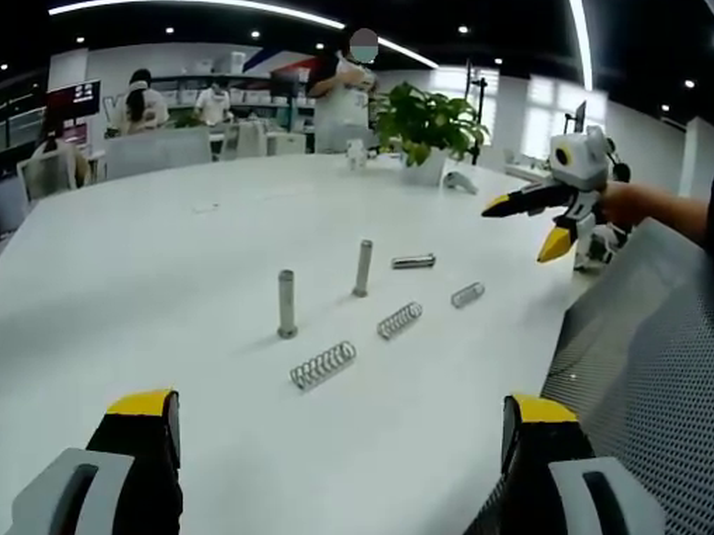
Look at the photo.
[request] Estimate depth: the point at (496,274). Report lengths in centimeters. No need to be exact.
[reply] Roughly 38 cm.
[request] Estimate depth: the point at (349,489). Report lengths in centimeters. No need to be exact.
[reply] Roughly 13 cm.
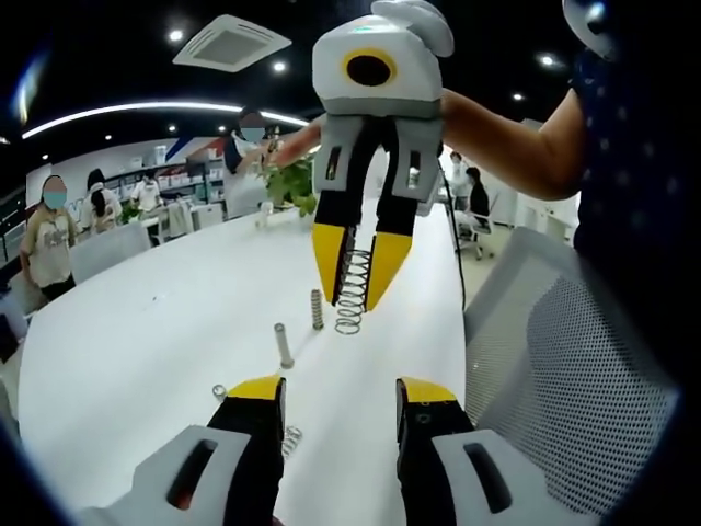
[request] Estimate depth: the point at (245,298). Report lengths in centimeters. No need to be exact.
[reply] Roughly 39 cm.
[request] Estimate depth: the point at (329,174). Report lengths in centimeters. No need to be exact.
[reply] Roughly 14 cm.
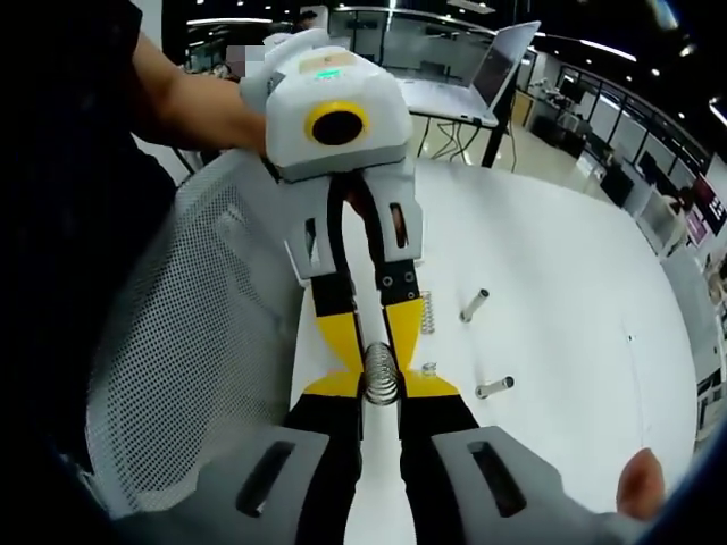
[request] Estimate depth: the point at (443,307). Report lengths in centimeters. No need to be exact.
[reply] Roughly 29 cm.
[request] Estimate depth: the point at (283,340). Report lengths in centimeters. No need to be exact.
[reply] Roughly 30 cm.
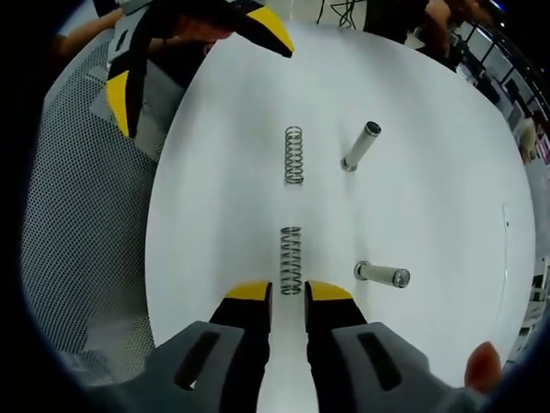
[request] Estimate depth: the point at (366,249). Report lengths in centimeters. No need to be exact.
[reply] Roughly 13 cm.
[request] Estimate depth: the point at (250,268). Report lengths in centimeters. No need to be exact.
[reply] Roughly 13 cm.
